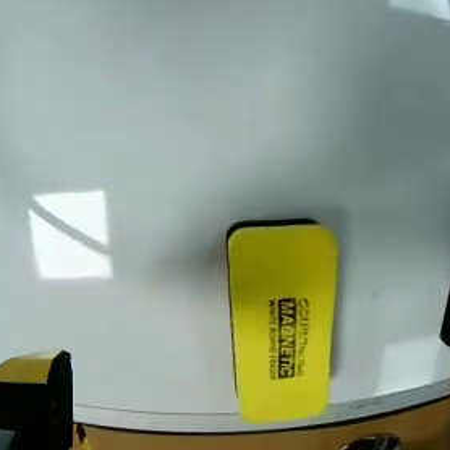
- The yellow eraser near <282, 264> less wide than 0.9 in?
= no
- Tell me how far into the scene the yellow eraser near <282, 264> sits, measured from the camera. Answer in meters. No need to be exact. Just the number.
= 0.15
